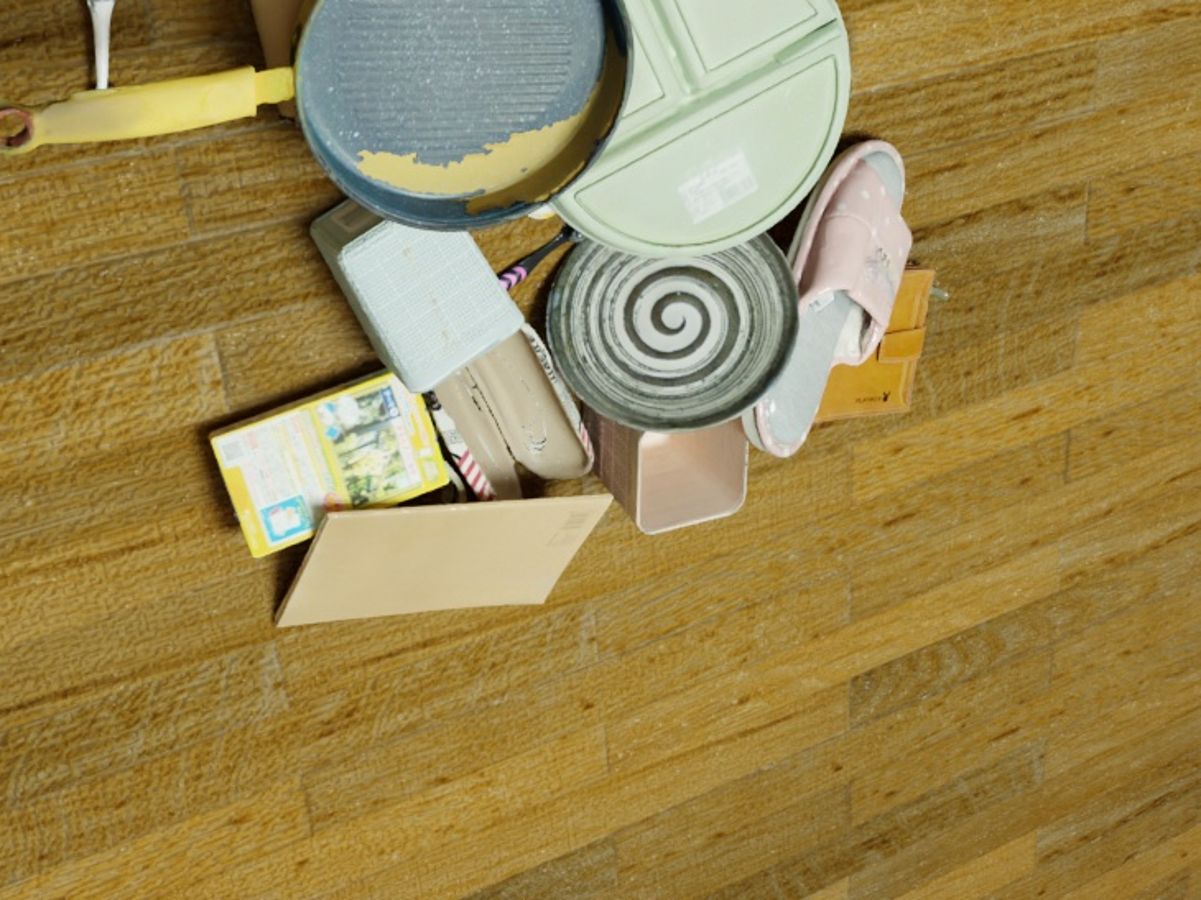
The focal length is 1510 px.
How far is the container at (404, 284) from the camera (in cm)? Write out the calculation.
Endpoints: (346, 201), (457, 372)
Physical size ≈ 13.3 cm
Size in the image = √((457 - 346)² + (372 - 201)²) = 204 px
Distance from the camera = focal length × physical size / size in the image = 1510 × 13.3 / 204 = 98.4 cm
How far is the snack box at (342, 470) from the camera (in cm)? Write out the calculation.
Endpoints: (229, 499), (433, 423)
Physical size ≈ 14.6 cm
Size in the image = √((433 - 229)² + (499 - 423)²) = 218 px
Distance from the camera = focal length × physical size / size in the image = 1510 × 14.6 / 218 = 101.1 cm
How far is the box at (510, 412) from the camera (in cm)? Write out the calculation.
Endpoints: (508, 337), (580, 477)
Physical size ≈ 11.1 cm
Size in the image = √((580 - 508)² + (477 - 337)²) = 157 px
Distance from the camera = focal length × physical size / size in the image = 1510 × 11.1 / 157 = 106.8 cm
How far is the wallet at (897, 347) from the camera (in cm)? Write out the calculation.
Endpoints: (910, 267), (861, 417)
Physical size ≈ 13.0 cm
Size in the image = √((910 - 861)² + (417 - 267)²) = 158 px
Distance from the camera = focal length × physical size / size in the image = 1510 × 13.0 / 158 = 124.2 cm
